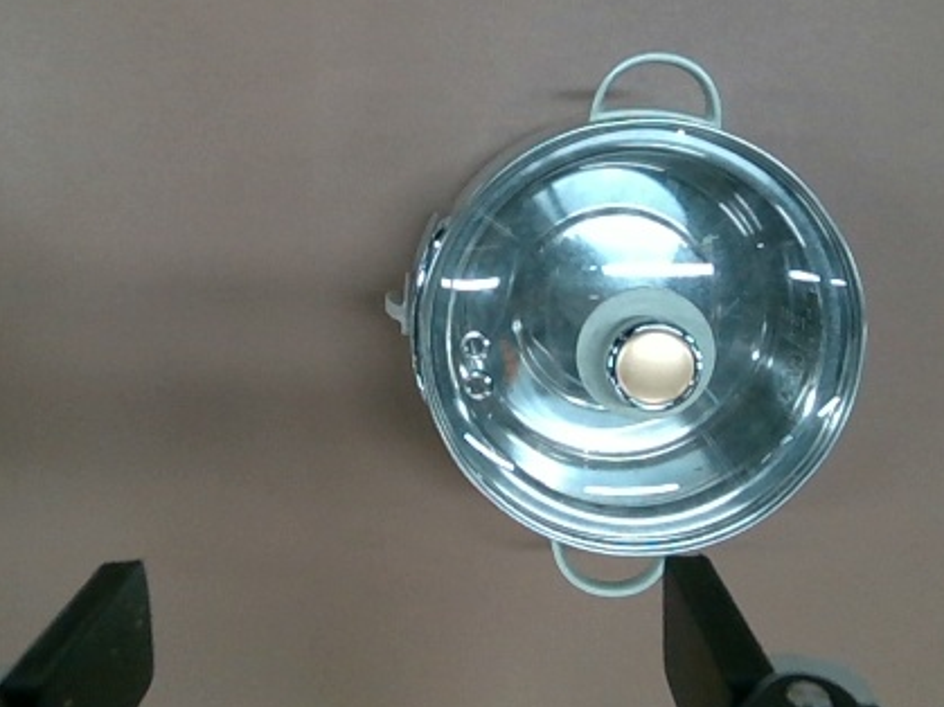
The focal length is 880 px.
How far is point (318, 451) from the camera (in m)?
0.619
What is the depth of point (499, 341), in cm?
46.0
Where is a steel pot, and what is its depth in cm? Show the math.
Position in the image: (631, 309)
Edges: (470, 479), (804, 187)
Apparent size = sqrt((804 - 470)^2 + (479 - 187)^2) = 444 px
Actual size ≈ 23.9 cm
Depth = focal length * actual size / apparent size = 880 * 23.9 / 444 = 47.4 cm
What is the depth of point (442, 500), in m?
0.619
